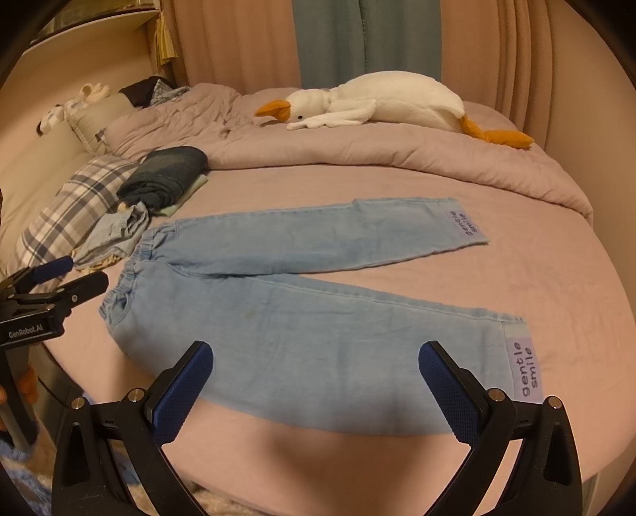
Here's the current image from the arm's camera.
I'd like to know how much farther the point at 274,156 is than the point at 265,219 from where the camera is. Report lengths in mm. Roughly is fine. Format: JSON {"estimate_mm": 133}
What is the distance between the camera and the point at 131,366? Report lengths in mm. Roughly is fine. Format: JSON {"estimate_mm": 227}
At what distance from the camera does the point at 433,429 appear? Report lengths in mm. Roughly is fine. Format: JSON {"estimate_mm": 158}
In this image, which is closer: the point at 390,413 or the point at 251,107? Format: JSON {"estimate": "point at 390,413"}
